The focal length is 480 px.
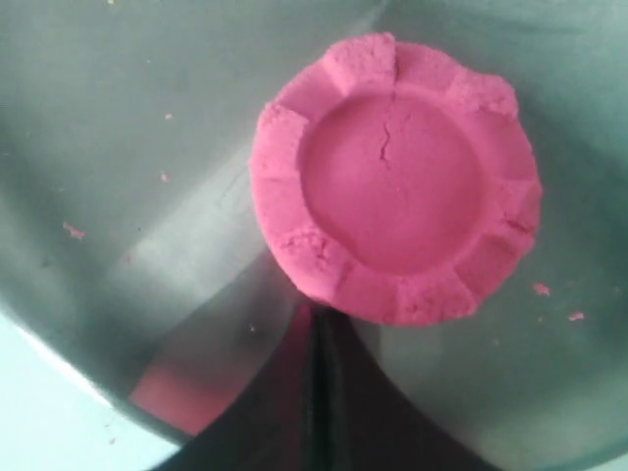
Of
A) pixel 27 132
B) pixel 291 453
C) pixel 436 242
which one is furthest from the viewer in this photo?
pixel 27 132

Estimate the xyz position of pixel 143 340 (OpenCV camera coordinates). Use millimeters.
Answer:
(-43, 33, 124)

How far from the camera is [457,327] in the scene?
0.131 m

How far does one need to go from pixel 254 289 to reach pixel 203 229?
0.022m

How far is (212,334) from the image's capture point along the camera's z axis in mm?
128

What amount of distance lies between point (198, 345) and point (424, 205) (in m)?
0.068

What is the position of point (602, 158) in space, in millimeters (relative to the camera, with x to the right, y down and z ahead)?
(82, -15, 137)

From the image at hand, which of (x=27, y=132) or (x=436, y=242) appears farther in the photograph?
(x=27, y=132)

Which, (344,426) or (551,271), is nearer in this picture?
(344,426)

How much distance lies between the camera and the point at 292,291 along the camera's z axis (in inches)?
5.10

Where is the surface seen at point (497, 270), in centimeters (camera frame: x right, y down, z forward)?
(4.1, 1.3, 10.7)

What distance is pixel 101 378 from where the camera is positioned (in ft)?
0.378

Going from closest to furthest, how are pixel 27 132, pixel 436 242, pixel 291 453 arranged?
pixel 291 453, pixel 436 242, pixel 27 132

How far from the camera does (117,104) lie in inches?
5.25

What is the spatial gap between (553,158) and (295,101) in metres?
0.078

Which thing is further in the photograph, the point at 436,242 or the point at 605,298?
the point at 605,298

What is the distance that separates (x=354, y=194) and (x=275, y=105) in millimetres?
27

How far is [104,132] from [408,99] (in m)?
0.082

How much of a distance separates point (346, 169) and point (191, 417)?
2.73 inches

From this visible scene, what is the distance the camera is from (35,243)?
0.124 metres

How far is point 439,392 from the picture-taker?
127mm

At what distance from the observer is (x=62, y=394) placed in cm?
13.1

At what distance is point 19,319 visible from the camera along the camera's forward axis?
0.378 ft
